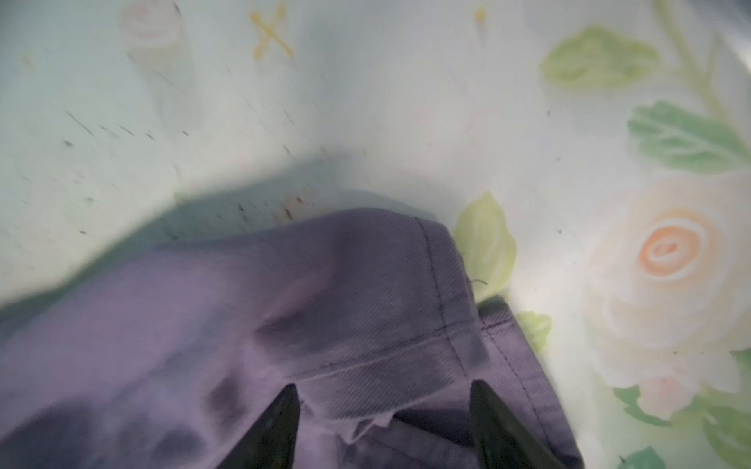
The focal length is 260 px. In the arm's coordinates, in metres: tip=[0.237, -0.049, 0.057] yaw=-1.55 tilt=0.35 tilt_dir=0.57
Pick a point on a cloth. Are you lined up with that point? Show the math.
Cloth: pixel (87, 378)
Spot straight below the gripper: (395, 324)
Gap right in the image ≈ -0.188 m
Gap up in the image ≈ -0.041 m
Image right, in the arm's axes = (cos(yaw), sin(yaw)) = (cos(-1.55), sin(-1.55)) = (0.021, -1.000)
Image up, in the arm's axes = (-sin(yaw), cos(yaw)) = (1.000, 0.021)
Move = gap right × image right + gap up × image up = -0.188 × (0.021, -1.000) + (-0.041) × (1.000, 0.021) = (-0.045, 0.187) m
Target = tip + move = (0.237, -0.049) + (-0.045, 0.187) = (0.192, 0.138) m
Length of the move = √((-0.045)² + 0.187²) = 0.192 m
Lined up (within 0.02 m)? 0.192 ≥ 0.02, so no
